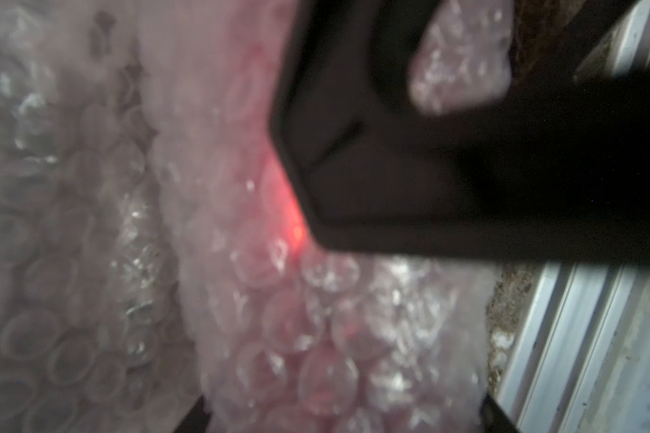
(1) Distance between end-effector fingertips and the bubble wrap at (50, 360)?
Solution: around 0.089 meters
